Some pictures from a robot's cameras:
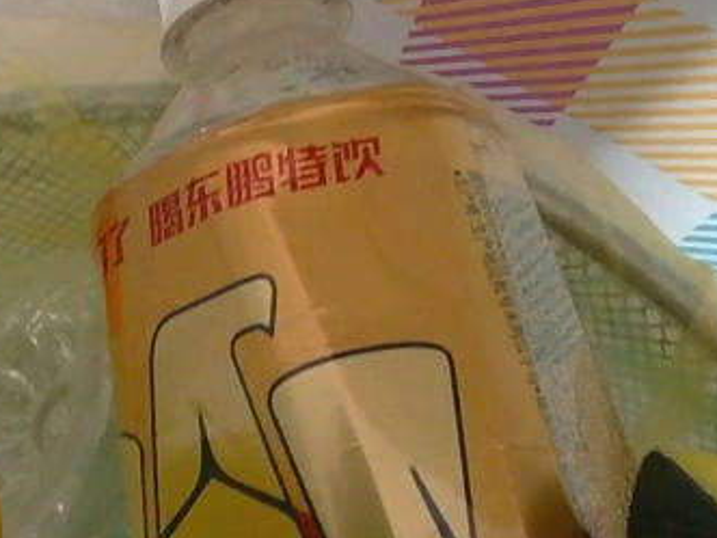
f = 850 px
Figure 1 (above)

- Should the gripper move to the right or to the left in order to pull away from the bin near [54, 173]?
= right
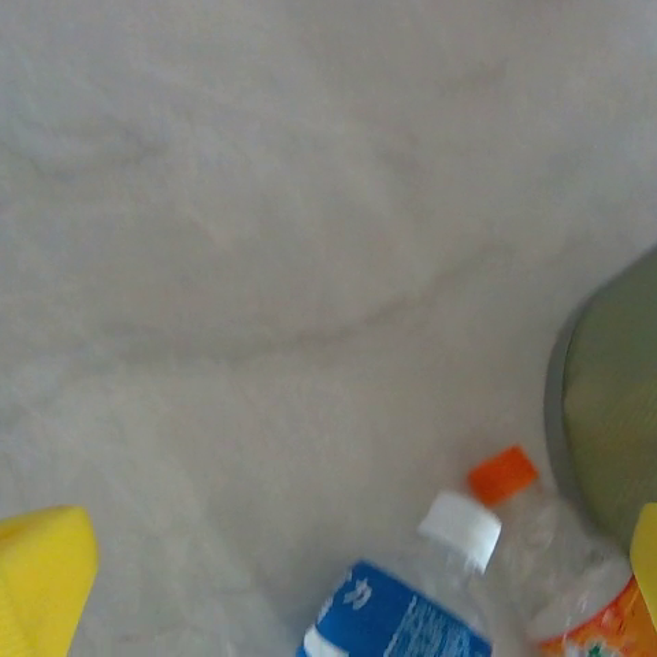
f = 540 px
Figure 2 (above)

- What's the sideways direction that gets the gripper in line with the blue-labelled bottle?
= right
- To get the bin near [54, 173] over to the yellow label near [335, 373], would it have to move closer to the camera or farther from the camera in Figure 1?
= closer
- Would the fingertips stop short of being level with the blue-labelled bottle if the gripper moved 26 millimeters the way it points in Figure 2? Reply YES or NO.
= YES
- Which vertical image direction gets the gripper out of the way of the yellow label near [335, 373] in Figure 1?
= down
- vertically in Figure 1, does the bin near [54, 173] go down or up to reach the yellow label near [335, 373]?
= down
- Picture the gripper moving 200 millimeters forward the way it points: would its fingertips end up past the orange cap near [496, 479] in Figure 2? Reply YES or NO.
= YES
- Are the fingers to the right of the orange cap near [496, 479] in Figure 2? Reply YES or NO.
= NO
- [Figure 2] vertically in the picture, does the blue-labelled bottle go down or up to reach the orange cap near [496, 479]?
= up
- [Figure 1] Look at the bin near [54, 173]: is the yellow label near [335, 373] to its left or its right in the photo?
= right
